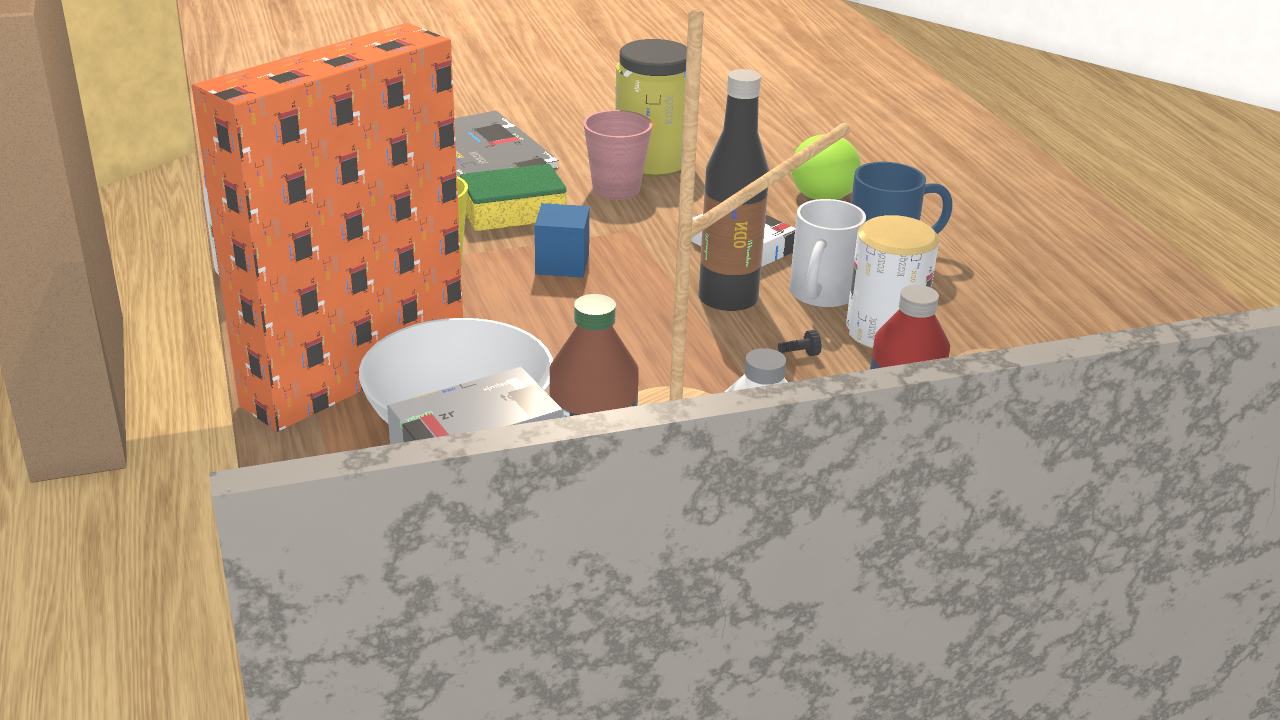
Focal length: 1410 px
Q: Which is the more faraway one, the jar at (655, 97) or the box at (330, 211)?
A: jar
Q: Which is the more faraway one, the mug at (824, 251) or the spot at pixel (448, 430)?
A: mug at (824, 251)
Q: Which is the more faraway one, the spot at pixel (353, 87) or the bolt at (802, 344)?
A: bolt at (802, 344)
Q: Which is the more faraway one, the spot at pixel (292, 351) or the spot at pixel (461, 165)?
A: spot at pixel (461, 165)
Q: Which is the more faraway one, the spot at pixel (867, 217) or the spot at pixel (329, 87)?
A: spot at pixel (867, 217)
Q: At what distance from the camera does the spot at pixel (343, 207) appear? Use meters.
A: 1.144
